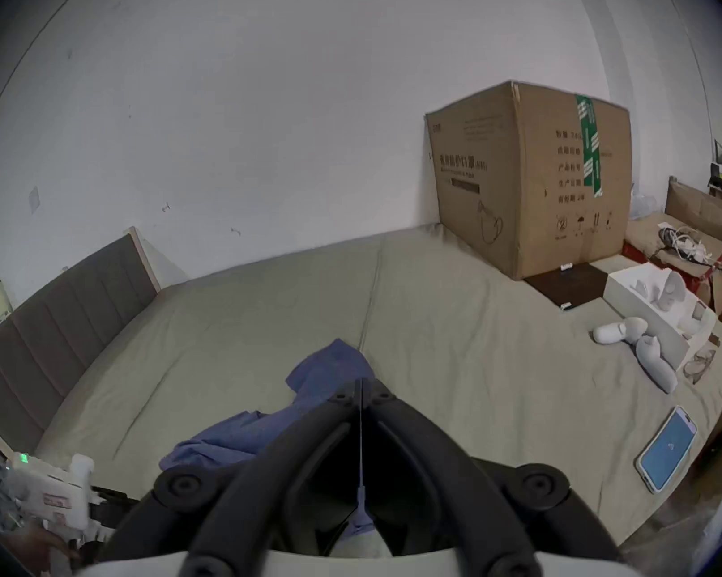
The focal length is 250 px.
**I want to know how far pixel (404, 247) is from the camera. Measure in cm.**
~87.3 centimeters

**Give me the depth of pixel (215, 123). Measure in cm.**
~79.8 centimeters

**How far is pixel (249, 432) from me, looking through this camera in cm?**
~32.7 centimeters

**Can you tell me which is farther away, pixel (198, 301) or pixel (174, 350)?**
pixel (198, 301)

